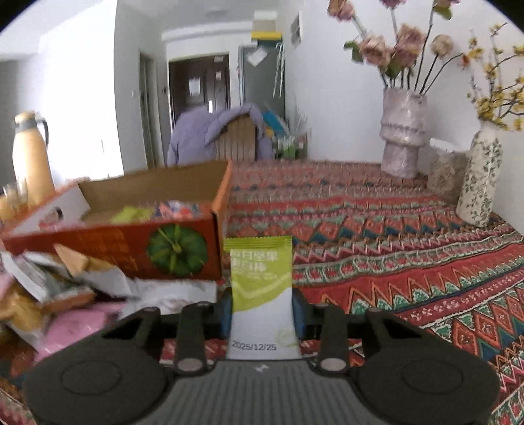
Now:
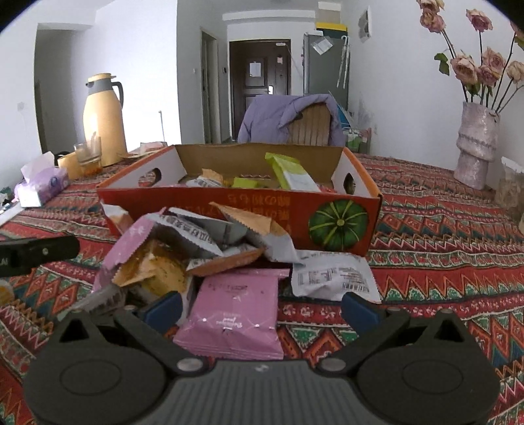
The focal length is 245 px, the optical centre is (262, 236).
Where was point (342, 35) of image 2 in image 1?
[277, 43]
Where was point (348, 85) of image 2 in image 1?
[284, 92]
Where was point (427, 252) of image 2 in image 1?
[309, 265]
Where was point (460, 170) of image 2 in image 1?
[386, 161]
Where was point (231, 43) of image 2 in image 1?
[170, 62]
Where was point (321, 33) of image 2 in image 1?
[255, 44]
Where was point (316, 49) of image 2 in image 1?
[250, 61]
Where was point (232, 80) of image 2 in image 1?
[172, 100]
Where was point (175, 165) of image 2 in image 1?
[78, 202]
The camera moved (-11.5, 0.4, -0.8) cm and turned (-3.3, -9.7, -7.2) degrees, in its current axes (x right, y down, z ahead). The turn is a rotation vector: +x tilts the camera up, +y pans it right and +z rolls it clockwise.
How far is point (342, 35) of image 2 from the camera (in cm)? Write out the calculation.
In image 1: (277, 43)
Lens distortion: too large to triangulate
Estimated depth: about 212.6 cm
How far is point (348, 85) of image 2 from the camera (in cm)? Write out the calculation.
In image 1: (284, 92)
Lens distortion: too large to triangulate
Estimated depth: about 247.3 cm
